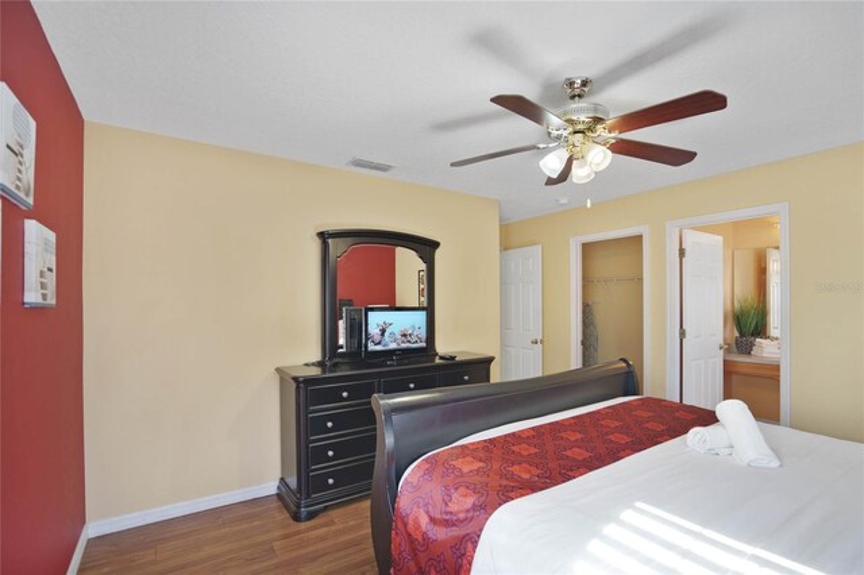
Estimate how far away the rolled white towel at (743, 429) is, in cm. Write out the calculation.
Edges: (723, 400), (763, 467)
Real size ~ 31.9 cm
Apparent size = sqrt((763 - 723)**2 + (467 - 400)**2) = 78 px
Focal length ~ 420 px
Distance from the camera = focal length * real size / apparent size = 420 * 31.9 / 78 = 171.8 cm
